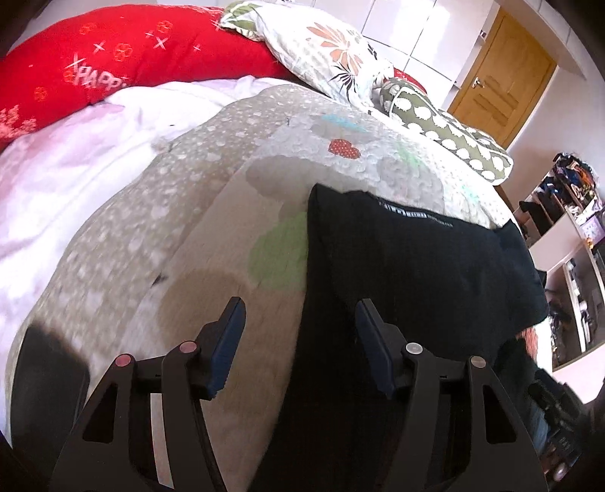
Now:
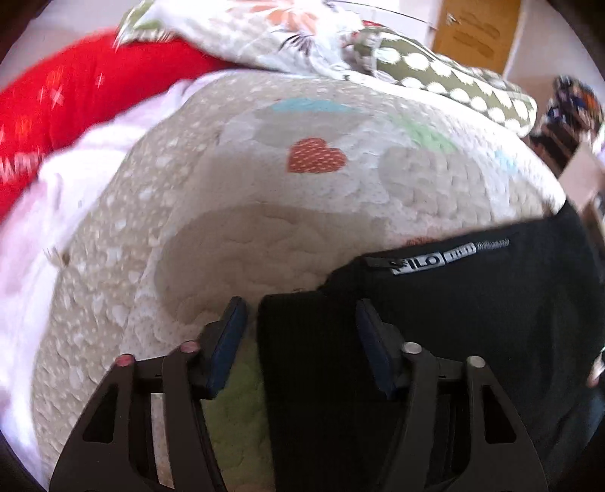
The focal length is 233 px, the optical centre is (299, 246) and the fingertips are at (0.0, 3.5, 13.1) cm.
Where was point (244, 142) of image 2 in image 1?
[304, 129]
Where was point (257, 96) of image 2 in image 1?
[309, 106]
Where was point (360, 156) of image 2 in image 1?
[368, 156]
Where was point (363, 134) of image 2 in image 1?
[372, 146]
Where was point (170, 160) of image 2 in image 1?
[256, 122]
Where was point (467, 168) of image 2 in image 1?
[433, 182]
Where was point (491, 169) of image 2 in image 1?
[452, 189]
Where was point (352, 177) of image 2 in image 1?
[362, 164]
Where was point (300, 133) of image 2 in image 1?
[336, 135]
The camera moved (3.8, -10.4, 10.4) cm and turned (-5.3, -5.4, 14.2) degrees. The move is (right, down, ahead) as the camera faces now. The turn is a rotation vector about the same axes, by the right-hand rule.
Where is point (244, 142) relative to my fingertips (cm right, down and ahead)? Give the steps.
In image 1: (304, 129)
Lens distortion: small
Without the rotation = (304, 129) rotated by (5.3, 5.4, -14.2) degrees = (293, 100)
Shift in x = 293 - 244 = 49 px
Pixels from centre = 293 - 299 = -6 px
Depth = (focal length × move right - pixels from centre × move ahead) / shift = (233 × 3.8 - (-6) × 10.4) / 49 = (885.4 - (-62.4)) / 49 = 947.8 / 49 = 19.3 cm
Right of the camera ≈ -5.0 cm
Down from the camera ≈ -9.5 cm
Offset = (right, down, depth) - fingertips = (-5.0, -9.5, 19.3) - (0.0, 3.5, 13.1) = (-5.0, -13.0, 6.2) cm
Between the fingers? no
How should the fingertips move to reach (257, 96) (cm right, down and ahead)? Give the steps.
In image 1: (309, 106)
Lens distortion: too large to triangulate
Depth by eye ≈ 23.7 cm
Right of the camera ≈ -5.1 cm
Down from the camera ≈ -18.2 cm
Offset = (right, down, depth) - fingertips = (-5.1, -18.2, 23.7) - (0.0, 3.5, 13.1) = (-5.1, -21.7, 10.6) cm
Between the fingers? no
